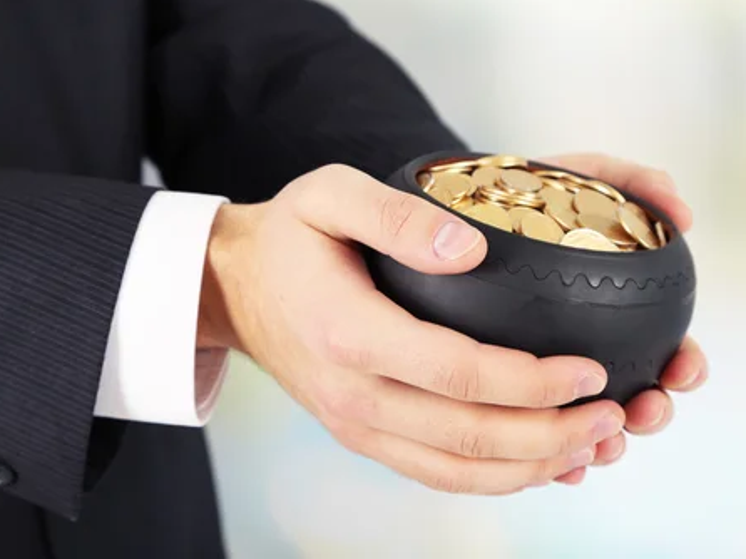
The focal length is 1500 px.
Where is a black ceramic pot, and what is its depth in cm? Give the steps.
Pixel: (557, 297)
Endpoints: (367, 256), (688, 323)
Size in the image = √((688 - 367)² + (323 - 256)²) = 328 px
Real size ≈ 12.7 cm
Depth = focal length × real size / size in the image = 1500 × 12.7 / 328 = 58.1 cm
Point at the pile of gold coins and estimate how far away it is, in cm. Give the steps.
Pixel: (544, 205)
Endpoints: (420, 174), (668, 238)
Size in the image = √((668 - 420)² + (238 - 174)²) = 256 px
Real size ≈ 10.5 cm
Depth = focal length × real size / size in the image = 1500 × 10.5 / 256 = 61.5 cm
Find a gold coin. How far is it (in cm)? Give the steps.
Pixel: (589, 241)
Endpoints: (562, 236), (619, 250)
Size in the image = √((619 - 562)² + (250 - 236)²) = 59 px
Real size ≈ 2.3 cm
Depth = focal length × real size / size in the image = 1500 × 2.3 / 59 = 58.5 cm
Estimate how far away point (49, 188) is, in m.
0.656
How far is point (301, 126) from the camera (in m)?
0.808
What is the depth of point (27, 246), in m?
0.638
